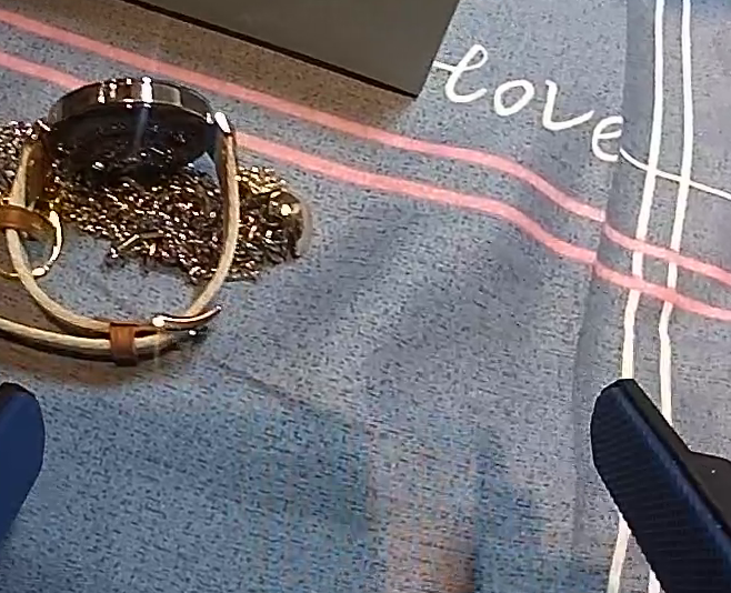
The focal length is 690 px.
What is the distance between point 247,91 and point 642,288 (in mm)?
134

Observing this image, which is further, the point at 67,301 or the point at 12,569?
the point at 67,301

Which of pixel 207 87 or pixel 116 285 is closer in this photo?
pixel 116 285

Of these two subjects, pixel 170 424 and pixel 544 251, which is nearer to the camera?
pixel 170 424

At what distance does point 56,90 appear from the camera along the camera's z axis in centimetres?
17.3

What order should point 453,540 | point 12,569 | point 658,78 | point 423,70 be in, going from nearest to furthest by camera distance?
point 12,569, point 453,540, point 423,70, point 658,78

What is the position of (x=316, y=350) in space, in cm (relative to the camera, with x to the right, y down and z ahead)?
(-1.1, 1.3, 16.0)

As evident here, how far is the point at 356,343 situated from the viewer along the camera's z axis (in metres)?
0.162

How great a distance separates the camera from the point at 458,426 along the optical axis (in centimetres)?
16.2

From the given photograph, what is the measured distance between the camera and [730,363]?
0.643 ft

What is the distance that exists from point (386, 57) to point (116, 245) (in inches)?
3.49

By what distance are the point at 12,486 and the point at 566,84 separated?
0.629 feet

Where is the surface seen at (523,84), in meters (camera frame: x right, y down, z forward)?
(0.050, -0.065, 0.202)

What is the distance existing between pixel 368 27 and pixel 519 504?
0.128 meters

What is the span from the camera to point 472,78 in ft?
0.654

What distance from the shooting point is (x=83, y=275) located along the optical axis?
0.156 m

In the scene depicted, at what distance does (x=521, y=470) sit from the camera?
16.1 centimetres

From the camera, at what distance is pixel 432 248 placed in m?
0.177

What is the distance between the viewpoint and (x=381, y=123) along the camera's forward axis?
0.189m

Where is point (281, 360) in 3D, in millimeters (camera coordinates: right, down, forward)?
(-19, 15, 158)

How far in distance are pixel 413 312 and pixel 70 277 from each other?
0.085 metres

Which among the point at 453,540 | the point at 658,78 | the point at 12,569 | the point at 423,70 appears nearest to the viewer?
the point at 12,569

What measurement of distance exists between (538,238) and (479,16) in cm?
8.0
